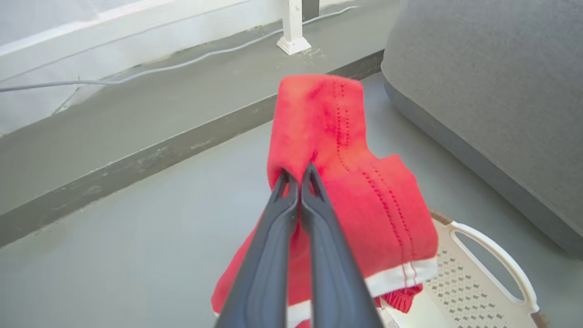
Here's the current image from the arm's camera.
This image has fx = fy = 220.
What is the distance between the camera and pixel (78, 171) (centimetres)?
40.5 cm.
